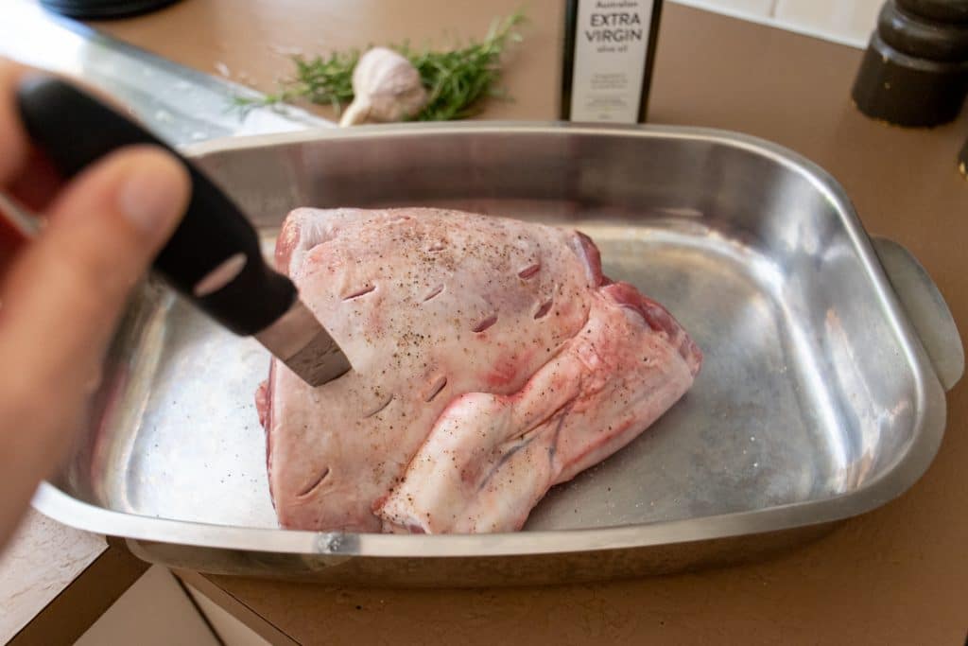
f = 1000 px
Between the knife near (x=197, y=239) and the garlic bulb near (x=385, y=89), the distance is 0.34 meters.
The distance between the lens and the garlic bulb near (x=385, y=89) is 0.62 meters.
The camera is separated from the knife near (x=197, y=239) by 0.31 meters.
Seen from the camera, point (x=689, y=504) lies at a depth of 0.47 meters.
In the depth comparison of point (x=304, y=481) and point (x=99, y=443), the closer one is point (x=304, y=481).
